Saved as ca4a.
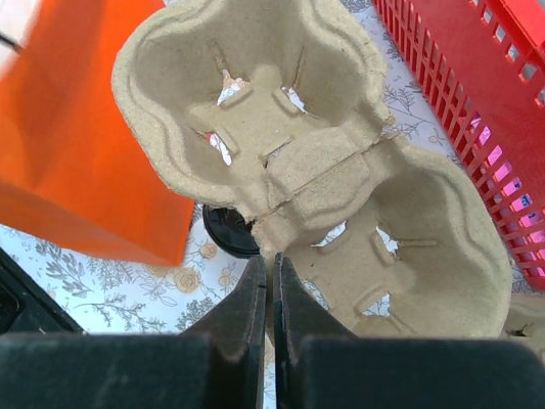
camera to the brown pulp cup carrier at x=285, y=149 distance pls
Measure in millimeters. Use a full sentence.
The brown pulp cup carrier at x=285, y=149 sits 151mm from the camera.

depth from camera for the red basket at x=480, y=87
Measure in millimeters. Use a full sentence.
Seen from the camera, the red basket at x=480, y=87 lies at a depth of 301mm.

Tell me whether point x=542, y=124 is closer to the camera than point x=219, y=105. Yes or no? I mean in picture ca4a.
No

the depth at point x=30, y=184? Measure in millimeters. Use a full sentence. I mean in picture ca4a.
Point x=30, y=184 lies at roughly 231mm from the camera.

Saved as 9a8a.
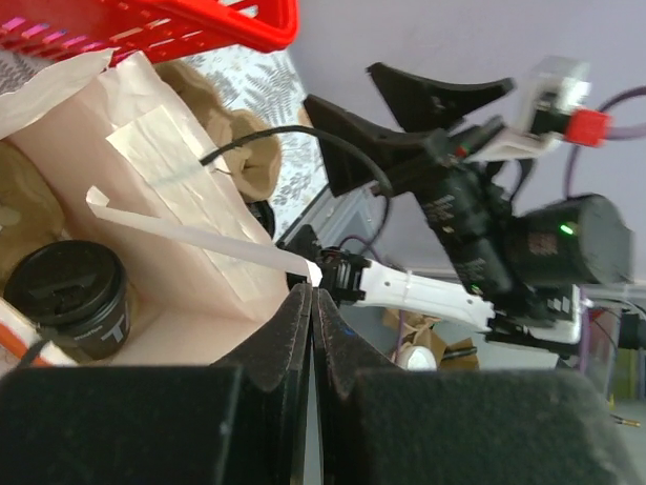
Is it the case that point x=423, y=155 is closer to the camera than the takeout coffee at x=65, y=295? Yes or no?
Yes

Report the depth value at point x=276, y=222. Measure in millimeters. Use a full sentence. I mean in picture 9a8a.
Point x=276, y=222 is at a depth of 662mm.

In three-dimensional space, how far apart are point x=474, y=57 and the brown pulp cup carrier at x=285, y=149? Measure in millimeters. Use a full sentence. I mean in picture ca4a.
As the crow flies, point x=474, y=57 to the brown pulp cup carrier at x=285, y=149 is 216mm.

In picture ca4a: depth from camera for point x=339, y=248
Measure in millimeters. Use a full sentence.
The depth at point x=339, y=248 is 185mm.

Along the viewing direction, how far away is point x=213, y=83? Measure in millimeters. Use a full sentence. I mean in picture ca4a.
Point x=213, y=83 appears at a camera distance of 200mm.

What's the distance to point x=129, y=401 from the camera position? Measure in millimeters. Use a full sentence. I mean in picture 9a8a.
The camera is separated from point x=129, y=401 by 32mm.

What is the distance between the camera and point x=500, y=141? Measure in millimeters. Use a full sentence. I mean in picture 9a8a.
The camera sees point x=500, y=141 at a depth of 274mm.

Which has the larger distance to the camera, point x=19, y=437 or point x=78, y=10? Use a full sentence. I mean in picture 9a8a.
Depth comparison of point x=19, y=437 and point x=78, y=10: the farther is point x=78, y=10.

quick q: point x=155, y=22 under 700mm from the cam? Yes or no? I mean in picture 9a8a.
Yes

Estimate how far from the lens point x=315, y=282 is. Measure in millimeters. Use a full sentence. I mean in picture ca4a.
Point x=315, y=282 has a depth from the camera of 180mm.

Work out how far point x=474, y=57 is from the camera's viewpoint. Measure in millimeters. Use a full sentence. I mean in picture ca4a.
Point x=474, y=57 appears at a camera distance of 289mm.

